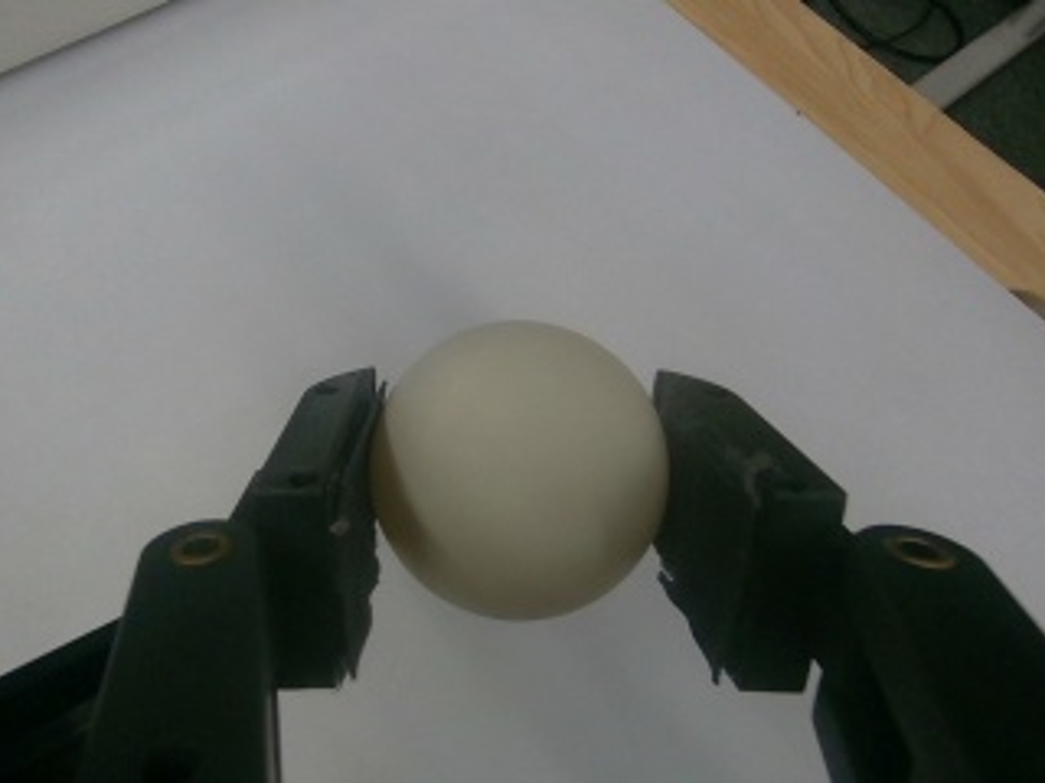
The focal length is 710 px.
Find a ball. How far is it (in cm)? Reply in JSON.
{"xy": [517, 438], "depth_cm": 8.6}
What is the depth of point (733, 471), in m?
0.078
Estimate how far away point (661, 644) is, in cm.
24.5
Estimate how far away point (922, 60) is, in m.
1.305
